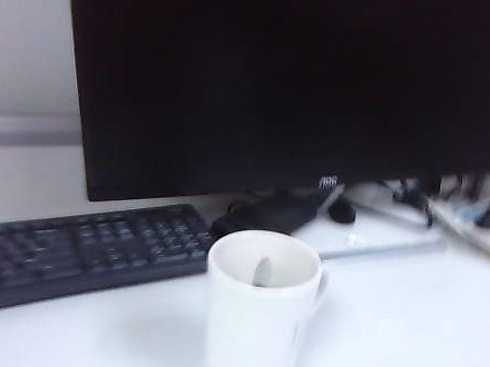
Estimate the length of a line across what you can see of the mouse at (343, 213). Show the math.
Physical size ~ 4.0 cm
Edge pixels: (333, 203), (352, 222)
Size in pixels = sqrt((352 - 333)**2 + (222 - 203)**2) = 27 px
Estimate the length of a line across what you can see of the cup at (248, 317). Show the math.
Physical size ~ 7.5 cm
Edge pixels: (208, 316), (308, 320)
Size in pixels = sqrt((308 - 208)**2 + (320 - 316)**2) = 100 px
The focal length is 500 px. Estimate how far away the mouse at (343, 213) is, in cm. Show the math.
Distance = focal length * physical size / size in pixels = 500 * 4.0 / 27 = 74.1 cm
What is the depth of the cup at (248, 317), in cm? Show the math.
Distance = focal length * physical size / size in pixels = 500 * 7.5 / 100 = 37.5 cm
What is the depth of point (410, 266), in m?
0.646
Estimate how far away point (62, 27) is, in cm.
60.1
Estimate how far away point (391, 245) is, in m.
0.685
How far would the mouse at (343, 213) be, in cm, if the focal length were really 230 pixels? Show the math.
Distance = focal length * physical size / size in pixels = 230 * 4.0 / 27 = 34.1 cm
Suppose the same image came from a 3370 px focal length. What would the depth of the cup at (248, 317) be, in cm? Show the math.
Distance = focal length * physical size / size in pixels = 3370 * 7.5 / 100 = 252.8 cm
